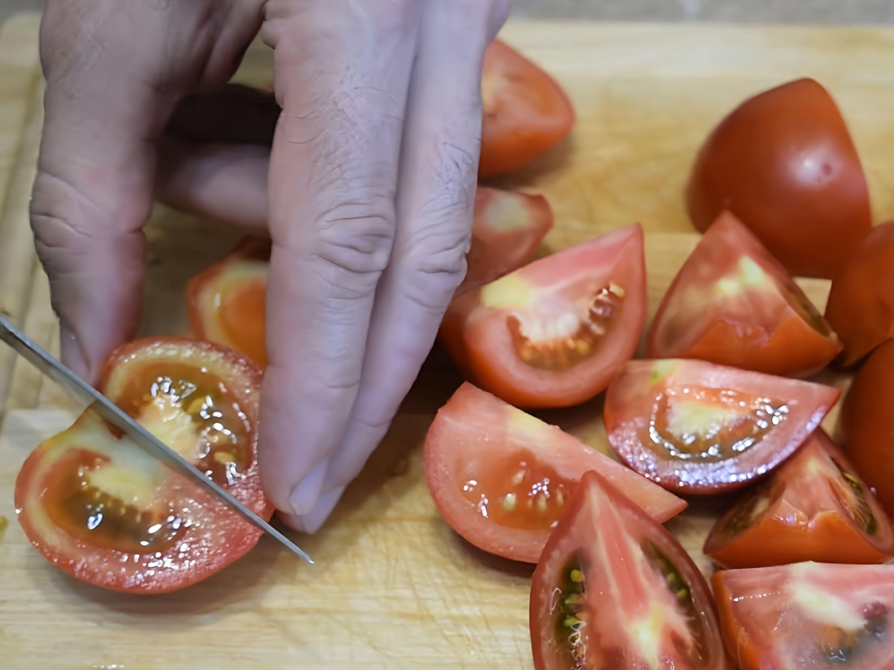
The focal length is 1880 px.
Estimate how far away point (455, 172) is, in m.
0.427
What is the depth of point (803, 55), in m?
0.530
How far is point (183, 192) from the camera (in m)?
0.459
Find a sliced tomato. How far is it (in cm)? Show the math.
Position in the image: (517, 474)
Opposite edges: (426, 452), (681, 510)
Span in the image = √((681 - 426)² + (510 - 452)²) = 262 px
Actual span ≈ 6.0 cm
Depth = focal length · actual span / span in the image = 1880 · 6.0 / 262 = 43.1 cm
